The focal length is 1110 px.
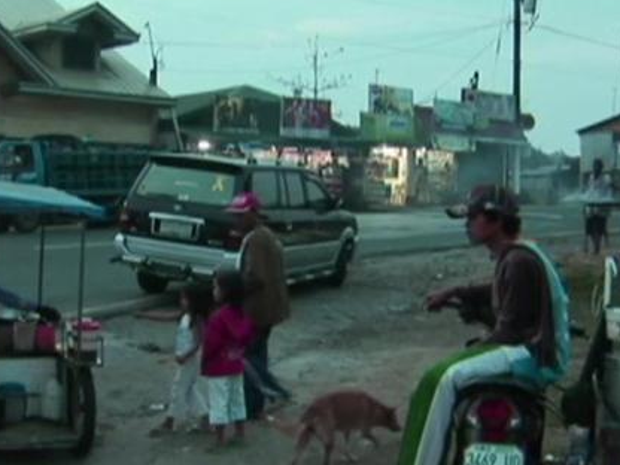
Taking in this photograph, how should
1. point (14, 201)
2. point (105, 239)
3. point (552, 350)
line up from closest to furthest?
point (552, 350)
point (14, 201)
point (105, 239)

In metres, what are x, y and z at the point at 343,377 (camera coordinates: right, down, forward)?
(0.28, 1.23, 9.38)

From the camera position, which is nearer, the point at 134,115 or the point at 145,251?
the point at 145,251

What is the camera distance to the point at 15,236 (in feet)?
72.4

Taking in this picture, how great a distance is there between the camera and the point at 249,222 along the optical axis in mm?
8001

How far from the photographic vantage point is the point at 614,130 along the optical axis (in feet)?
95.5

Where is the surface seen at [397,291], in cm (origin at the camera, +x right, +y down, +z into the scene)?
(124, 84, 1586)

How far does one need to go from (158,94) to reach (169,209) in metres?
21.7

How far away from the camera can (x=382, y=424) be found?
6569 millimetres

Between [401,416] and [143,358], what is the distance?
2881 mm

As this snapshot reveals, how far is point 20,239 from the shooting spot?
21394mm

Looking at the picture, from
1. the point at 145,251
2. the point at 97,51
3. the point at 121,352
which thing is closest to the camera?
the point at 121,352

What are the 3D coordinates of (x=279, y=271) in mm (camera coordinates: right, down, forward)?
(-223, 288, 8072)

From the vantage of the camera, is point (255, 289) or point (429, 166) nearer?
point (255, 289)

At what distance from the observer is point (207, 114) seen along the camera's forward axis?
37.3m

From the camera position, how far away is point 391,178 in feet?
139

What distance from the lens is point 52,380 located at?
265 inches

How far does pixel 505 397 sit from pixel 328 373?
5.04m

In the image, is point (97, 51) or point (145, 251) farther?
point (97, 51)

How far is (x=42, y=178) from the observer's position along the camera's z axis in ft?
79.8

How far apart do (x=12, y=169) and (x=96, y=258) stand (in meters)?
7.68

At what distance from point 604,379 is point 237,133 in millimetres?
30632

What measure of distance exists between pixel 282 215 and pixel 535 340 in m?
9.30
